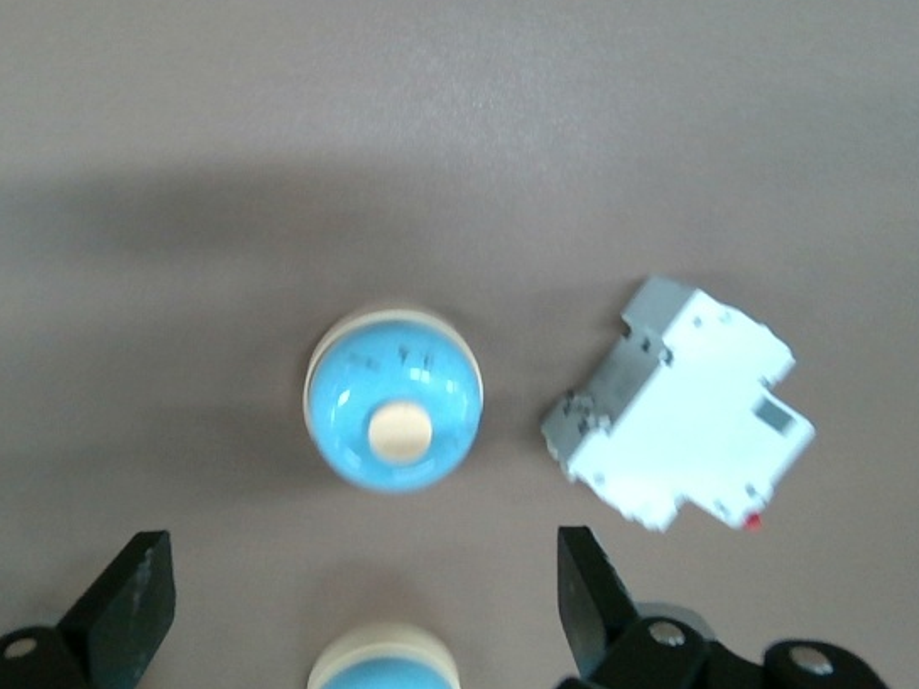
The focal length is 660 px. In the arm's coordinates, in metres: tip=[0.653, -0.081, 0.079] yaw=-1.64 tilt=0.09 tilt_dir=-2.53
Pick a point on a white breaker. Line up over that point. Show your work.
White breaker: pixel (671, 426)
Spot straight below the gripper: (363, 462)
Gap right in the picture ≈ 0.102 m
Gap up in the picture ≈ 0.007 m
Picture right, in the arm's axes = (cos(yaw), sin(yaw)) = (cos(-1.64), sin(-1.64)) = (-0.069, -0.998)
Picture up, in the arm's axes = (-sin(yaw), cos(yaw)) = (0.998, -0.069)
Move = gap right × picture right + gap up × picture up = 0.102 × (-0.069, -0.998) + 0.007 × (0.998, -0.069) = (0.000, -0.102) m
New position = tip + move = (0.653, -0.081) + (0.000, -0.102) = (0.653, -0.183) m
Length of the move = √(0.000² + (-0.102)²) = 0.102 m
Lined up to begin with (within 0.02 m)? 0.102 ≥ 0.02, so no
